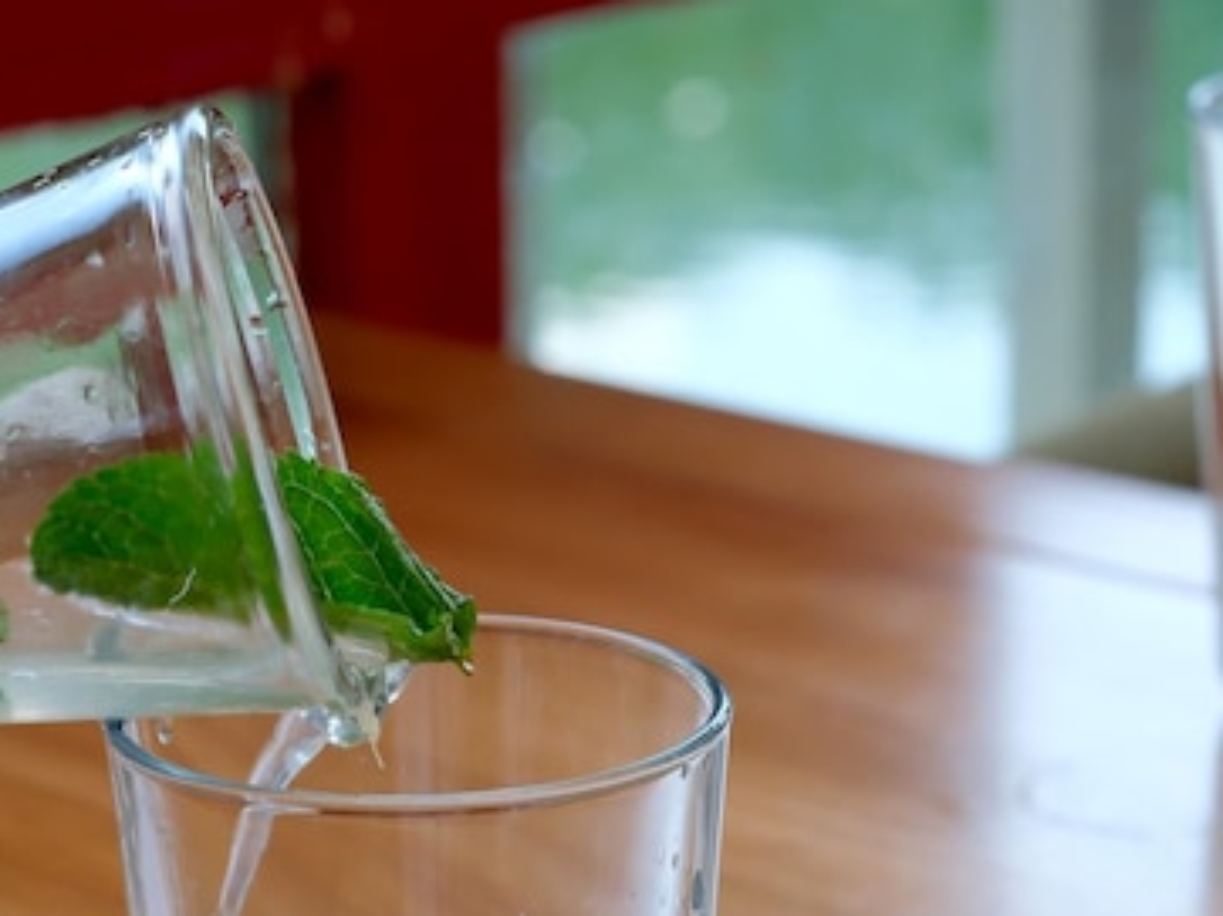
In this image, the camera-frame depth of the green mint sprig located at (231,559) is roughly 66.4cm.
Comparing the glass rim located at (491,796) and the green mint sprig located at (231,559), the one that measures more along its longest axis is the glass rim.
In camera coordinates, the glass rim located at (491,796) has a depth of 69.3cm.
